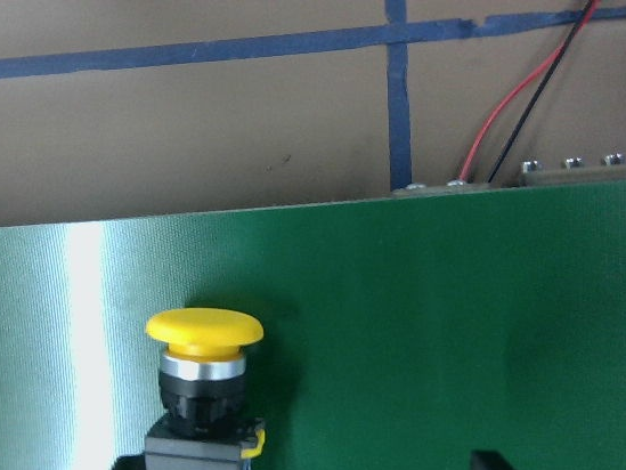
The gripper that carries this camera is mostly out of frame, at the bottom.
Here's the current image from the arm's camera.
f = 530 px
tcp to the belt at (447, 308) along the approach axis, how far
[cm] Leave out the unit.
4
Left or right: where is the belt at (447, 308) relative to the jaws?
right
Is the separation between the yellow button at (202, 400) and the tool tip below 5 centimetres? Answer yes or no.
Yes
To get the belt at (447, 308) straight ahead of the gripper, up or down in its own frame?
up
